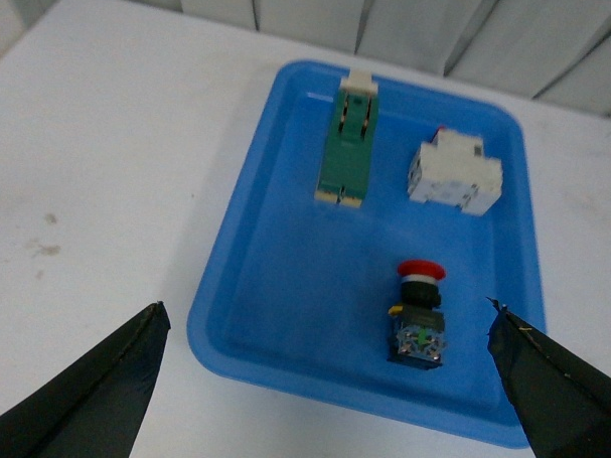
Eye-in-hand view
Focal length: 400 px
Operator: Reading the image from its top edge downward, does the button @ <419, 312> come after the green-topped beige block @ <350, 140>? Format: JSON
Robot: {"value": "yes"}
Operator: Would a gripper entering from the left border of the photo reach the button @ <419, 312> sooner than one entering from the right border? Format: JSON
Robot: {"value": "no"}
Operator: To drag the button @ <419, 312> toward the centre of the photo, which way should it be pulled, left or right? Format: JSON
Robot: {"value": "left"}
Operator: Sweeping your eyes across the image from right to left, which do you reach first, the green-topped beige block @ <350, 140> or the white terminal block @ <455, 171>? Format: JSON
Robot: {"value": "the white terminal block"}
